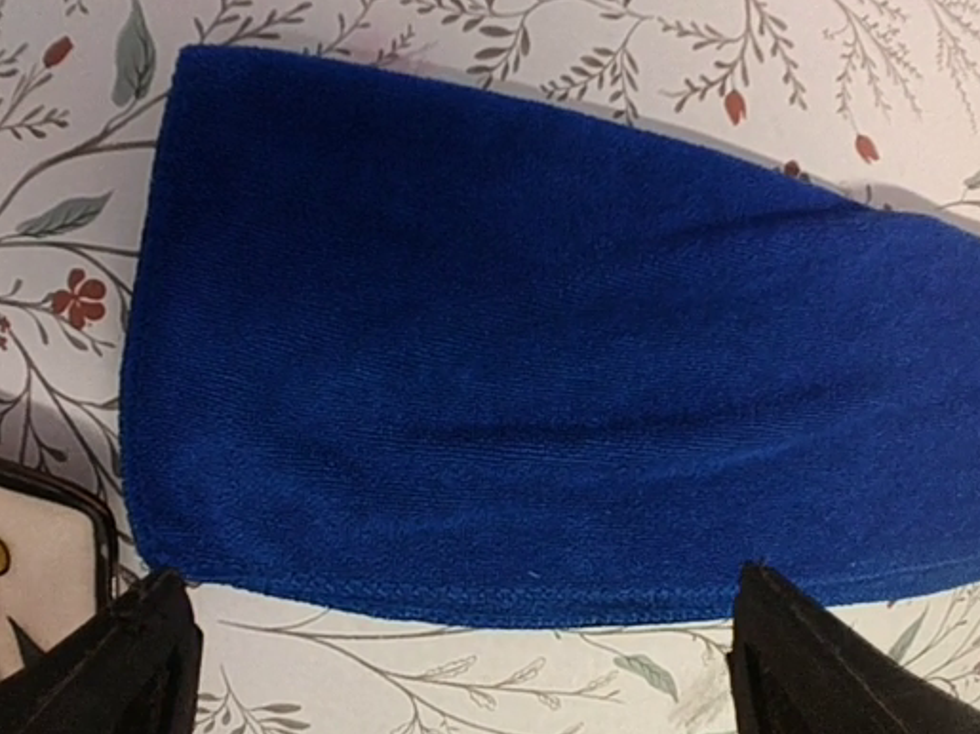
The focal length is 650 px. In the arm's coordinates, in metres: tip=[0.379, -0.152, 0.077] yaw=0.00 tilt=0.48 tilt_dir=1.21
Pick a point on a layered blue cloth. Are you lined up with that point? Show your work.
Layered blue cloth: at (482, 358)
Where the gripper would land: (416, 484)
Error right in the image ≈ 0.018 m
Error up in the image ≈ 0.033 m
Image right, in the arm's axes = (cos(yaw), sin(yaw)) = (cos(0.00), sin(0.00)) = (1.000, 0.000)
Image up, in the arm's axes = (-sin(yaw), cos(yaw)) = (0.000, 1.000)
Move = error right * image right + error up * image up = 0.018 * (1.000, 0.000) + 0.033 * (0.000, 1.000) = (0.018, 0.033) m
New position = tip + move = (0.379, -0.152) + (0.018, 0.033) = (0.397, -0.119) m
Length of the move = sqrt(0.018^2 + 0.033^2) = 0.038 m
Lined up (within 0.02 m)? 0.038 >= 0.02, so no
